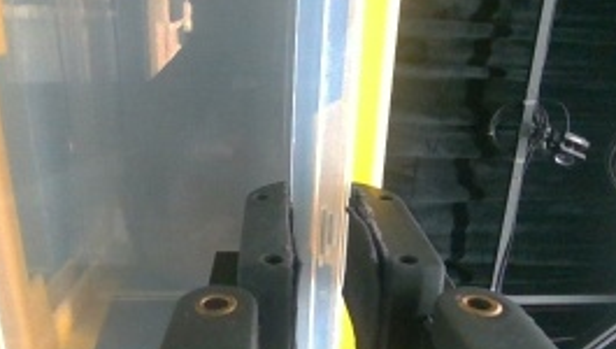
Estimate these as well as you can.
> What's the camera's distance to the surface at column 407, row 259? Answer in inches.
It's about 3.3in away.
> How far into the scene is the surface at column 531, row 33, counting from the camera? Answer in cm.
203.5cm or so.
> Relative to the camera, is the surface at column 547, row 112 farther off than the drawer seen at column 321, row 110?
yes
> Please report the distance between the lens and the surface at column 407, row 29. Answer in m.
1.992m, roughly.
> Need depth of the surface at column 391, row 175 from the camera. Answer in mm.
About 2133mm from the camera.
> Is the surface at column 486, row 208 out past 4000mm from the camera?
no
